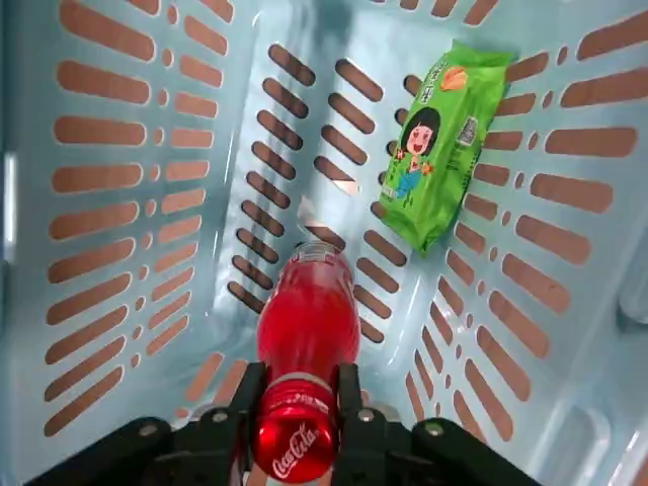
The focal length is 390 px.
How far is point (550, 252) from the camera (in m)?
0.155
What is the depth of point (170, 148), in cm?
21.4
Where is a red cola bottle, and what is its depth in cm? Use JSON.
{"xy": [306, 328], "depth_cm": 15.9}
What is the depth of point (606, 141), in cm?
13.7
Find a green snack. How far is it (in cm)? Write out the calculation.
Location: (440, 142)
Endpoints: (404, 238), (475, 50)
Size in the image = √((475 - 404)² + (238 - 50)²) = 201 px
Real size ≈ 11.9 cm
Distance from the camera = focal length × real size / size in the image = 390 × 11.9 / 201 = 23.1 cm
